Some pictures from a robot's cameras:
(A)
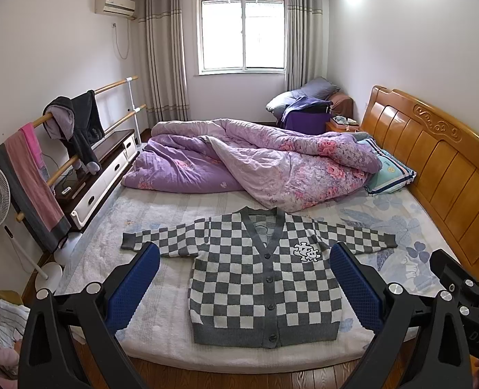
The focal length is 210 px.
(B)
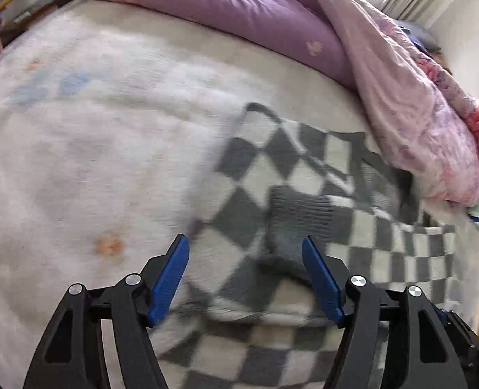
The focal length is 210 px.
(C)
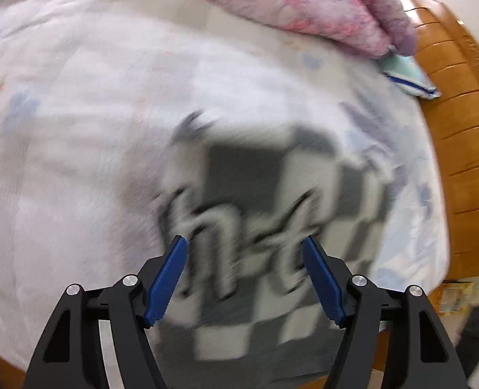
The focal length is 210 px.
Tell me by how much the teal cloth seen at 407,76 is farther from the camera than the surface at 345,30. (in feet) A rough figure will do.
Roughly 1 foot.
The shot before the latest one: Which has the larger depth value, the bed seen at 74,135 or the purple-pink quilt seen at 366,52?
It's the purple-pink quilt.
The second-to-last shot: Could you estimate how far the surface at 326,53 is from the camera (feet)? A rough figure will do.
Maybe 1 foot.
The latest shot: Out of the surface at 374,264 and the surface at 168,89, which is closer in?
the surface at 168,89
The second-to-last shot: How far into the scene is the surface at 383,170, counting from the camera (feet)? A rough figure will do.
Depth: 1 foot.
